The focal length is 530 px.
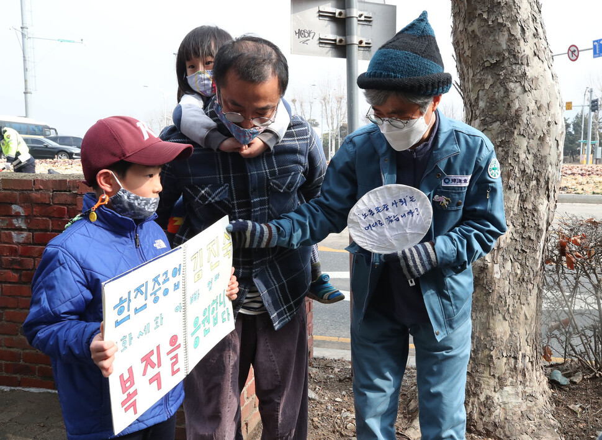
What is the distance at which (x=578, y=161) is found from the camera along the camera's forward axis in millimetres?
52719

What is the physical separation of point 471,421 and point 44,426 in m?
2.43

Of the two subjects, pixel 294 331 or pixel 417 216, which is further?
pixel 294 331

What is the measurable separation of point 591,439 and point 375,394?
166 cm

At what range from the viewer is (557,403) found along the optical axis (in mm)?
3266

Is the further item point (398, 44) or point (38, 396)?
point (38, 396)

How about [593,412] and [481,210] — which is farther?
[593,412]

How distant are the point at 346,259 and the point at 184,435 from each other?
23.0 feet

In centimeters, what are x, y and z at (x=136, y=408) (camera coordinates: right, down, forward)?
(-48, 55, 153)

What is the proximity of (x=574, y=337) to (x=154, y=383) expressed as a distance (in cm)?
323

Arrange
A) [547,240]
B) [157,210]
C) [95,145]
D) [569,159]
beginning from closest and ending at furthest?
[95,145]
[157,210]
[547,240]
[569,159]

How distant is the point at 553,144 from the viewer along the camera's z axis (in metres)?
2.86

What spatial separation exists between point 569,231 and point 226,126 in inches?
108

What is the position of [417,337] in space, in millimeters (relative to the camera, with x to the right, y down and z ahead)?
(440, 444, 2008)

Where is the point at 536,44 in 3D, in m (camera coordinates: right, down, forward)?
(1.25, -0.93, 2.82)

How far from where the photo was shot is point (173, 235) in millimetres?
2186

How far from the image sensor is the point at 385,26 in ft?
12.8

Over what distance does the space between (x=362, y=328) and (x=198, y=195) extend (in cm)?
81

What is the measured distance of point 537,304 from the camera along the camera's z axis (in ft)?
9.79

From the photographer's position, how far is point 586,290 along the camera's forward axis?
3561mm

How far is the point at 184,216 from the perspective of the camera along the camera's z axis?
2.15 metres

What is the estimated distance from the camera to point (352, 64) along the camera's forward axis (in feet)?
11.9

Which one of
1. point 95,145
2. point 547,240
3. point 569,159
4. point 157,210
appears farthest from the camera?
point 569,159
